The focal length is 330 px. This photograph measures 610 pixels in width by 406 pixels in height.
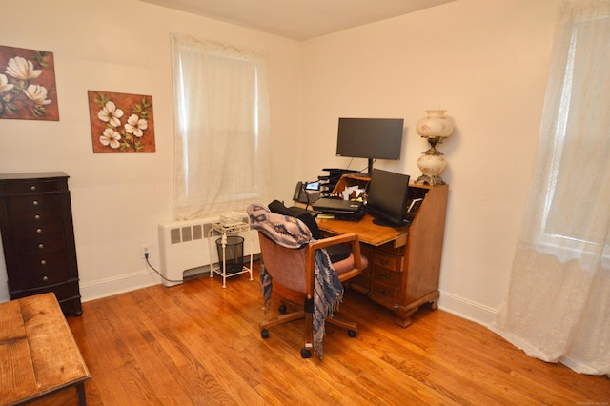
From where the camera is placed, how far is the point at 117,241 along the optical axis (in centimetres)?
296

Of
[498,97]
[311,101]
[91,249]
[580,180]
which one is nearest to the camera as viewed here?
[580,180]

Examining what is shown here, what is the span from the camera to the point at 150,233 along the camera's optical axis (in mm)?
3117

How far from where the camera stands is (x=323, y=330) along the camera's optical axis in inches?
81.9

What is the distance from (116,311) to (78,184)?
1.08m

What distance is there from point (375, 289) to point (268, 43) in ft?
9.08

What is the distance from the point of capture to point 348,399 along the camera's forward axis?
184 centimetres

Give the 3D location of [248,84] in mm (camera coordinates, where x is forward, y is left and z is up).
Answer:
(3479, 591, 1238)

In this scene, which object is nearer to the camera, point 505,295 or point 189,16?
point 505,295

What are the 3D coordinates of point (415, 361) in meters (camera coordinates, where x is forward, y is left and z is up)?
(2.17, -0.72, -1.03)

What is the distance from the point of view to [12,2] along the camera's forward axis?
2.30 meters

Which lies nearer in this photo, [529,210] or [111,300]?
[529,210]

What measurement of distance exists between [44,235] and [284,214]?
5.79 ft

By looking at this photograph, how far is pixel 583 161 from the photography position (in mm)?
2018

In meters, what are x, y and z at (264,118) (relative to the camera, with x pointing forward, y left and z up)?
(3.64, 0.44, 0.92)

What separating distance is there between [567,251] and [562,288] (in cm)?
25

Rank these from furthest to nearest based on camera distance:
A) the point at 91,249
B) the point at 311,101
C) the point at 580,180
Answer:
the point at 311,101, the point at 91,249, the point at 580,180

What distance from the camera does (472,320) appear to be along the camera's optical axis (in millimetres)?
2682

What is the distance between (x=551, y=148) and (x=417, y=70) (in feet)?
4.01

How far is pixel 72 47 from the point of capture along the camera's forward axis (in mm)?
2543

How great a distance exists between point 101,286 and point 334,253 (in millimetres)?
2089

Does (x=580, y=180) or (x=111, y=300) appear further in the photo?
(x=111, y=300)

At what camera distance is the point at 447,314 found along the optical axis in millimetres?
2783
